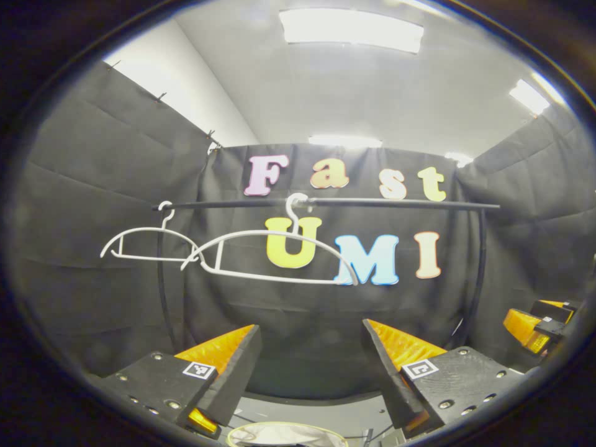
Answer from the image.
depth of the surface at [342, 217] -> 44.6 inches
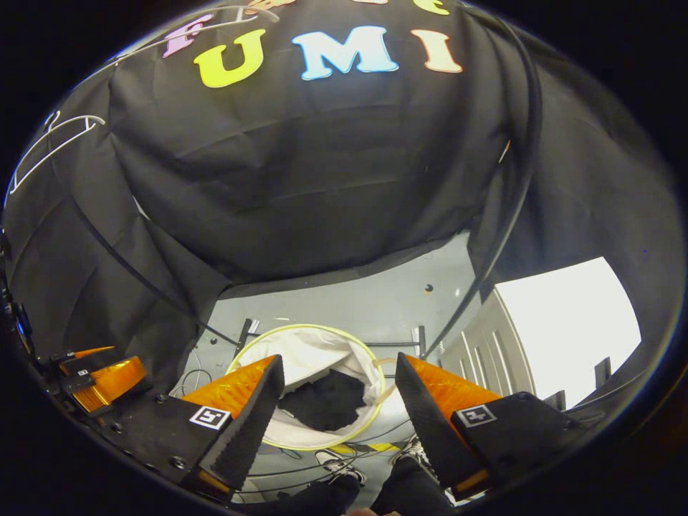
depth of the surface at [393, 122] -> 27.4 inches
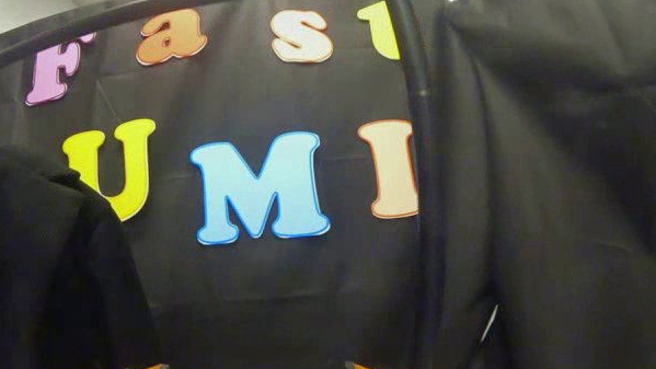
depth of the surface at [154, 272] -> 32.5 inches
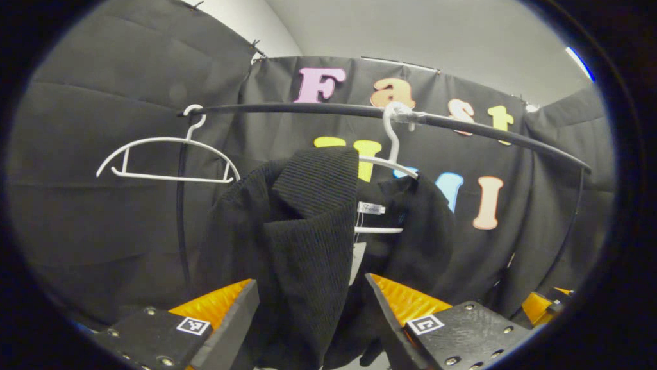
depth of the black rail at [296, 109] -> 12.4 inches
